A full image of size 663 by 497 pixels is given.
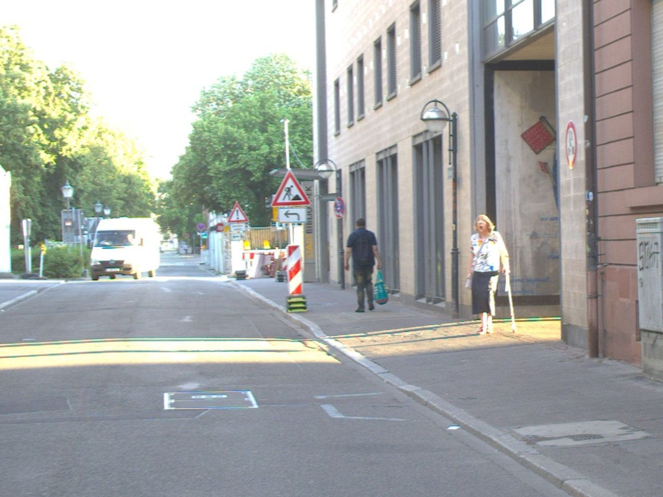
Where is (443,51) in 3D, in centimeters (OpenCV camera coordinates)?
(210, -369, 3174)

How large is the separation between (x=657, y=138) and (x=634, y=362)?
7.85 feet

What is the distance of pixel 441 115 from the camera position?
28.3 m

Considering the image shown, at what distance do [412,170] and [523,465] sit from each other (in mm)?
24566

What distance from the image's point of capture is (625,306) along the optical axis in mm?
18483

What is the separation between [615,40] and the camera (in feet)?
62.1

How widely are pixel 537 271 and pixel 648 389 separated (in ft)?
40.2

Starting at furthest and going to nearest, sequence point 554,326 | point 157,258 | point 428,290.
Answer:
point 157,258
point 428,290
point 554,326

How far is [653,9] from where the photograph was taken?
17.8m

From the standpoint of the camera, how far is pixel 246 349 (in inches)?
932

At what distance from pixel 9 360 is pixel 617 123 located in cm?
874

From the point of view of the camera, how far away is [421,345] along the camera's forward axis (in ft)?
76.3

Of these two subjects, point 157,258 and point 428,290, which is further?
point 157,258

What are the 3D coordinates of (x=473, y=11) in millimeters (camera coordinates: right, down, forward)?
(2381, -3943, 28241)

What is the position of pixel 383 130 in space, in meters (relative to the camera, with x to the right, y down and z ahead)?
(1.26, -2.84, 41.05)

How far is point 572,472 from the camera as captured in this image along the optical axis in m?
10.9

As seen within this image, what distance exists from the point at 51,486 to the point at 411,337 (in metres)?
14.6

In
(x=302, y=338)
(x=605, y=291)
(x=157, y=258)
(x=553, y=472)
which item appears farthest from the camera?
(x=157, y=258)

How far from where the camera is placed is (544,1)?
23.5 m

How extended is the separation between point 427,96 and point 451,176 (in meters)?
2.17

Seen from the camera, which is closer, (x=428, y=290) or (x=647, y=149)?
(x=647, y=149)

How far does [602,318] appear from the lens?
19005 mm

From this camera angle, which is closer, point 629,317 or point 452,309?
point 629,317
